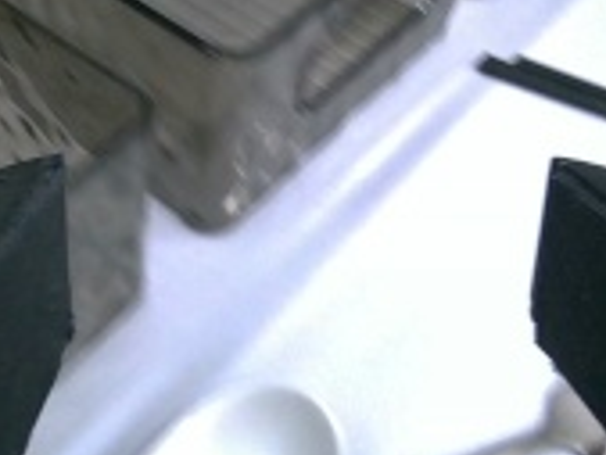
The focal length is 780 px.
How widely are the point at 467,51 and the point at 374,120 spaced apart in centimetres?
6.1

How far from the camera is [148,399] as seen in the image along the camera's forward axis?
212mm

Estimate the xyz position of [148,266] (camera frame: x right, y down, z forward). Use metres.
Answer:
(-0.047, 0.012, 0.235)

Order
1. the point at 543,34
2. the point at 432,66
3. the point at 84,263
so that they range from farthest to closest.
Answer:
the point at 543,34 > the point at 432,66 > the point at 84,263

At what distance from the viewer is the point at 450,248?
258 millimetres

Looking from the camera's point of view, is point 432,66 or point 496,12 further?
point 496,12

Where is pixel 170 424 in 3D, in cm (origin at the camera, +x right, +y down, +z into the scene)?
(-3.6, 5.2, 20.9)

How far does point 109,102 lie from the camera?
180mm

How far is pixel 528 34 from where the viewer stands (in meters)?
0.33

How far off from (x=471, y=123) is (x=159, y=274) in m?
0.13

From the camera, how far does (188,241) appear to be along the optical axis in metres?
0.24

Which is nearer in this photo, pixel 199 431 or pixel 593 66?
pixel 199 431

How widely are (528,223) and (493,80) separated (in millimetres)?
69

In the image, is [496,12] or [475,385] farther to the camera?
[496,12]

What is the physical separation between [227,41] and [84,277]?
0.468ft

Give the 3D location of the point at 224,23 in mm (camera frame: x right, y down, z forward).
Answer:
(-32, -82, 304)

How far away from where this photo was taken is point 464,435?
0.22 m

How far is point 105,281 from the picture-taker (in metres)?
0.20

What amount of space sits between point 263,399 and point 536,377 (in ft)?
0.28

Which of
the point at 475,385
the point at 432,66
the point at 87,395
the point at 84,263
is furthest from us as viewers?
the point at 432,66

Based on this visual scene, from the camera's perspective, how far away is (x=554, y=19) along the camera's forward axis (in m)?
0.34

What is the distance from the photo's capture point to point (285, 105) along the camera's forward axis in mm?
224

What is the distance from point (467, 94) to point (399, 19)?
0.05 meters
